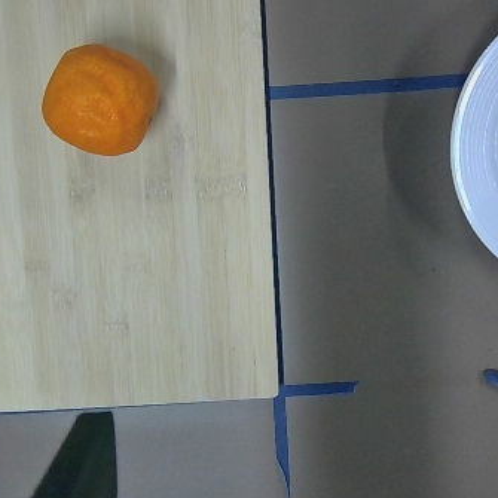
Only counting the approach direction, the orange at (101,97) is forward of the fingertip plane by 0.290 m.
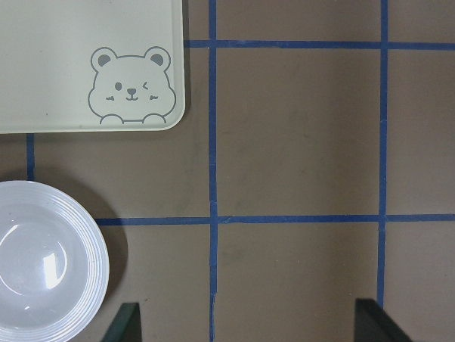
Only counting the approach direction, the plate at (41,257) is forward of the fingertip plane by 0.304 m.
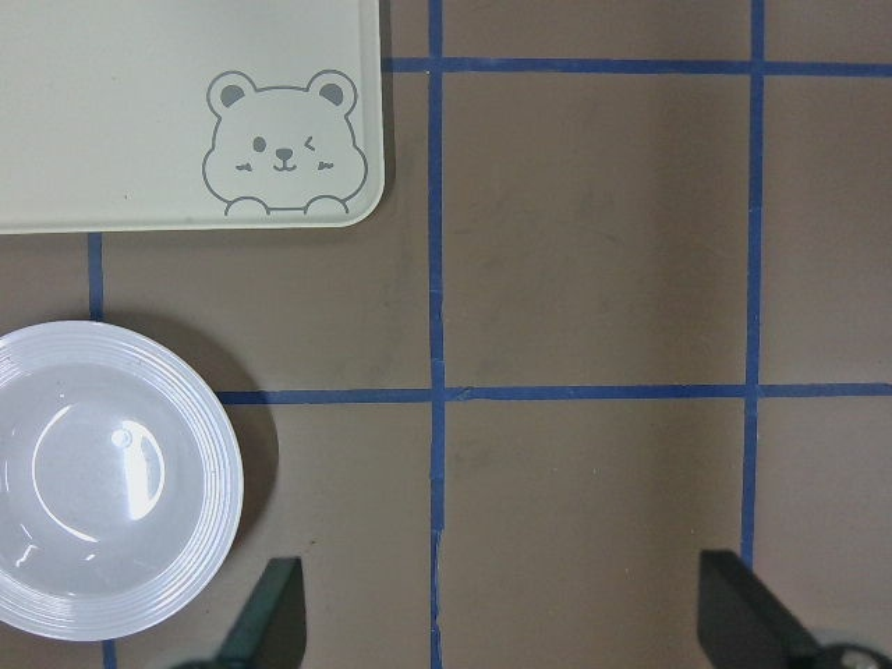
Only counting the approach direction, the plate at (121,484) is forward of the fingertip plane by 0.300 m.
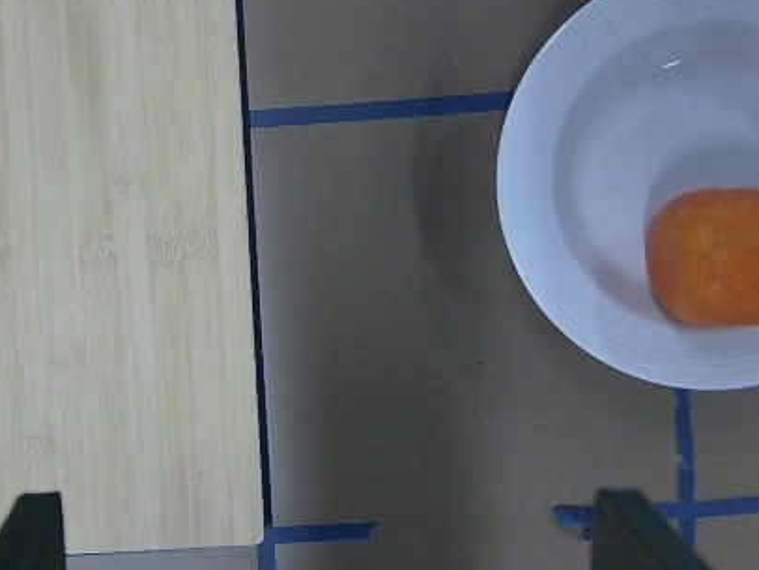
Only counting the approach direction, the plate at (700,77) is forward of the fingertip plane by 0.320 m.
